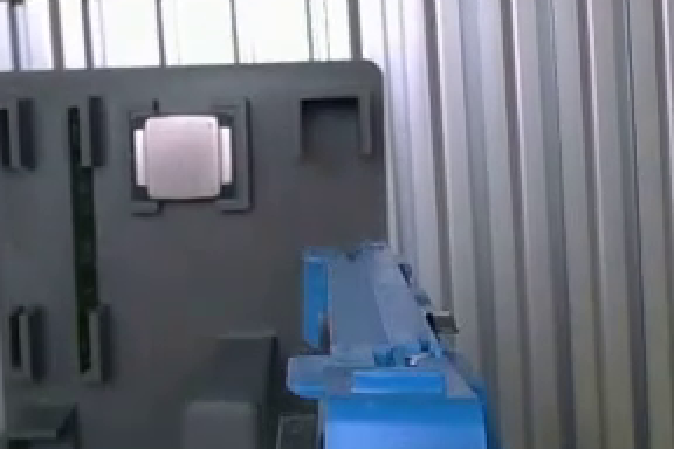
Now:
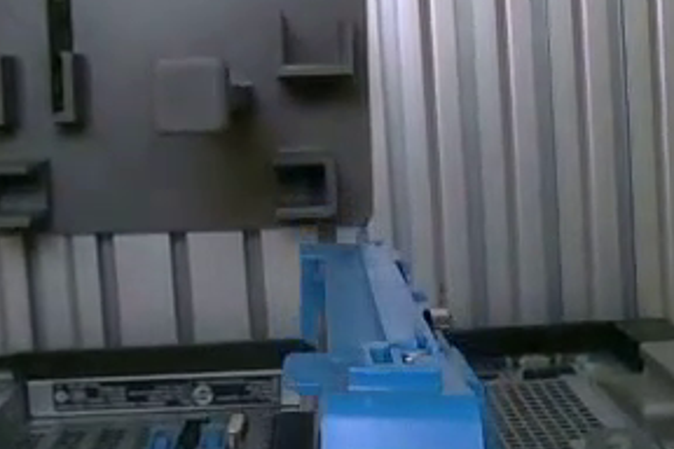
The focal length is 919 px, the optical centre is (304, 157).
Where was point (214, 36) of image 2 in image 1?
[238, 287]
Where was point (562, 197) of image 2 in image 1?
[581, 440]
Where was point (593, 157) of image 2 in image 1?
[611, 401]
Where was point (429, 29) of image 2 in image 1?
[450, 277]
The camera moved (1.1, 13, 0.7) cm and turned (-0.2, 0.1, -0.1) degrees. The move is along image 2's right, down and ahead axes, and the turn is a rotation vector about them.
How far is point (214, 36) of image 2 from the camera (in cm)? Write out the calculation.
Match in image 1: (238, 287)
Lens distortion: small
With the camera's turn undone = (238, 287) rotated by (0.2, -0.1, 0.1) degrees = (236, 284)
Shift in y = 284 - 36 = 248 px
Pixels from centre = 284 - 157 = 127 px
Depth = (focal length * move down - pixels from centre * move ahead) / shift = (919 * 13 - 127 * 0.7) / 248 = (11947 - 88.9) / 248 = 11858.1 / 248 = 47.8 cm
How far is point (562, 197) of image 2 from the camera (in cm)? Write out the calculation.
Match in image 1: (581, 440)
Lens distortion: small
With the camera's turn undone = (581, 440) rotated by (0.2, -0.1, 0.1) degrees = (578, 437)
Shift in y = 437 - 197 = 240 px
Pixels from centre = 437 - 157 = 280 px
Depth = (focal length * move down - pixels from centre * move ahead) / shift = (919 * 13 - 280 * 0.7) / 240 = (11947 - 196) / 240 = 11751 / 240 = 49.0 cm
